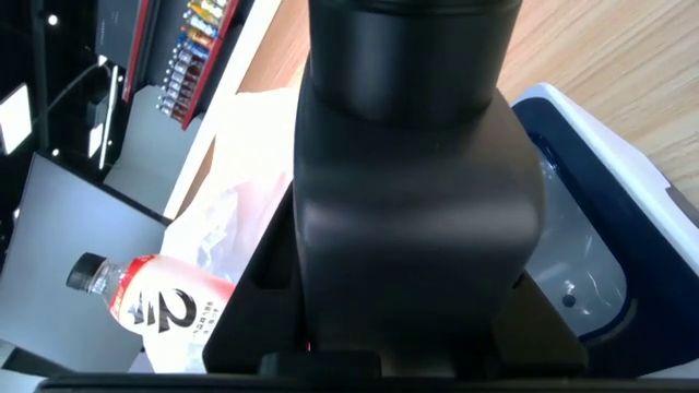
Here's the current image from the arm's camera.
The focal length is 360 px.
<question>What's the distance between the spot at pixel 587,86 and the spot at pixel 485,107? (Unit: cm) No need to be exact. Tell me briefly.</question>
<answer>Roughly 18cm in a straight line.</answer>
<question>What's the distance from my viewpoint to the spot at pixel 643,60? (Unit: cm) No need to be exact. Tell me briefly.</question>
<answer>Approximately 18cm.</answer>
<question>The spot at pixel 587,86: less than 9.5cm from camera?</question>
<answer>no</answer>
